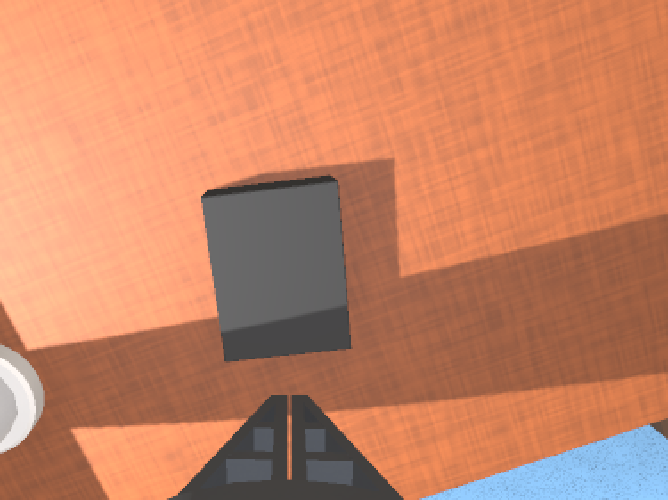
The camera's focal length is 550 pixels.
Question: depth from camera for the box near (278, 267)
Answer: 36.3cm

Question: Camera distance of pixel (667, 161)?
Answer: 43.0cm

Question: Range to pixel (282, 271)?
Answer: 36.4cm

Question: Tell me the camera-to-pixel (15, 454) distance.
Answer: 41.6cm

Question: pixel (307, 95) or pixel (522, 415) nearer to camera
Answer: Pixel (307, 95)

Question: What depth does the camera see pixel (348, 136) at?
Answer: 39.8cm

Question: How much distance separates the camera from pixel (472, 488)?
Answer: 84.6cm

